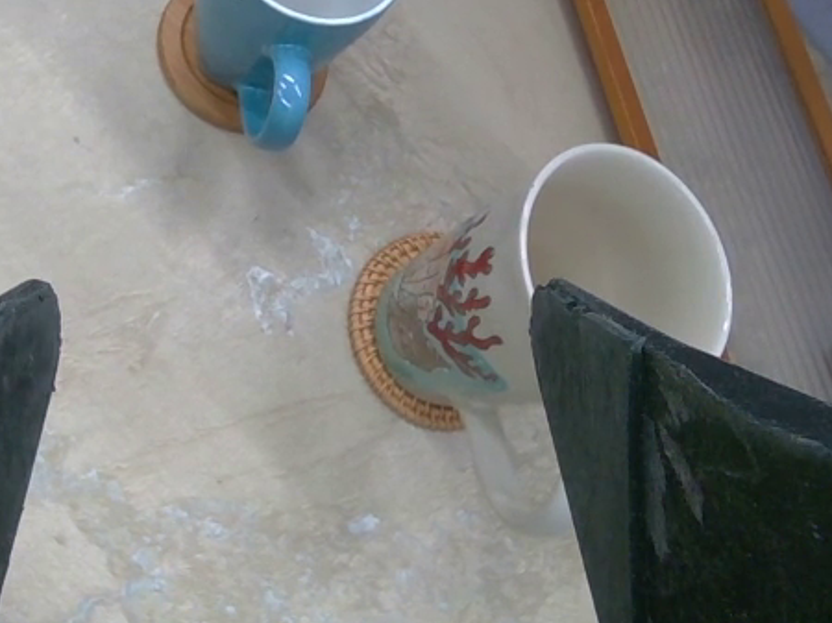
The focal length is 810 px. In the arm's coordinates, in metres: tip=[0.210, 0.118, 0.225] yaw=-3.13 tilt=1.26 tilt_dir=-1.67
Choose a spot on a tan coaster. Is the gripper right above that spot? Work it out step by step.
Tan coaster: at (428, 413)
Going straight down, the gripper lands at: (136, 411)
Offset right in the picture ≈ 0.140 m
Offset up in the picture ≈ 0.004 m
Picture right, in the arm's axes = (cos(yaw), sin(yaw)) = (cos(-3.13), sin(-3.13)) = (-1.000, -0.012)
Picture up, in the arm's axes = (-sin(yaw), cos(yaw)) = (0.012, -1.000)
Move = offset right × picture right + offset up × picture up = 0.140 × (-1.000, -0.012) + 0.004 × (0.012, -1.000) = (-0.140, -0.006) m
Target = tip + move = (0.210, 0.118) + (-0.140, -0.006) = (0.070, 0.112) m
Length of the move = √((-0.140)² + (-0.006)²) = 0.140 m
Lined up (within 0.02 m)? 0.140 ≥ 0.02, so no
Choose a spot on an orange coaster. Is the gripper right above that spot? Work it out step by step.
Orange coaster: at (209, 98)
Going straight down, the gripper lands at: (136, 411)
Offset right in the picture ≈ 0.024 m
Offset up in the picture ≈ 0.151 m
Picture right, in the arm's axes = (cos(yaw), sin(yaw)) = (cos(-3.13), sin(-3.13)) = (-1.000, -0.012)
Picture up, in the arm's axes = (-sin(yaw), cos(yaw)) = (0.012, -1.000)
Move = offset right × picture right + offset up × picture up = 0.024 × (-1.000, -0.012) + 0.151 × (0.012, -1.000) = (-0.022, -0.151) m
Target = tip + move = (0.210, 0.118) + (-0.022, -0.151) = (0.188, -0.033) m
Length of the move = √((-0.022)² + (-0.151)²) = 0.153 m
Lined up (within 0.02 m)? 0.153 ≥ 0.02, so no
